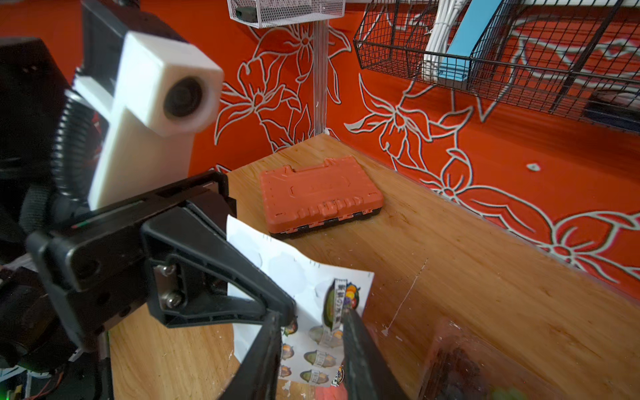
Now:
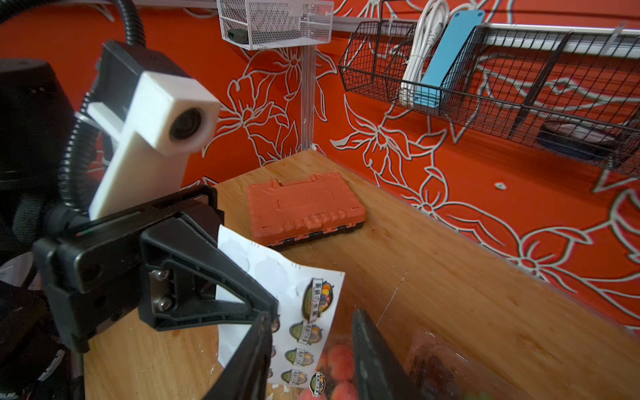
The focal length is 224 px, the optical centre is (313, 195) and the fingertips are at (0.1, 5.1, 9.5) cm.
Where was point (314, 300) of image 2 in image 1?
[337, 303]
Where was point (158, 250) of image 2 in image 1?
[161, 243]
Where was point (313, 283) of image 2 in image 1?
[336, 284]
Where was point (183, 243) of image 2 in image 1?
[188, 236]
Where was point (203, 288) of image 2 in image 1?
[215, 283]
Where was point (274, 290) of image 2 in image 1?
[291, 289]
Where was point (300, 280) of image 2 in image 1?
[320, 280]
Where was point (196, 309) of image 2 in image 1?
[207, 306]
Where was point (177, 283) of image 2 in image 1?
[185, 278]
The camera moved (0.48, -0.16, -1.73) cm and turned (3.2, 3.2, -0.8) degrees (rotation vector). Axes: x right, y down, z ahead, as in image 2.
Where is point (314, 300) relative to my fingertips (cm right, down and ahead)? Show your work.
Same point in image 1: (337, 303)
Lens distortion: small, but non-square pixels can throw off triangulation
Depth by eye ≈ 12.4 cm
Right of the camera ≈ 0.1 cm
Down from the camera ≈ 5.4 cm
From the fingertips = (right, down, depth) − fingertips = (0.1, 5.4, 12.4) − (0.1, 5.1, 9.5) = (0.0, 0.3, 2.9) cm
Between the fingers? no
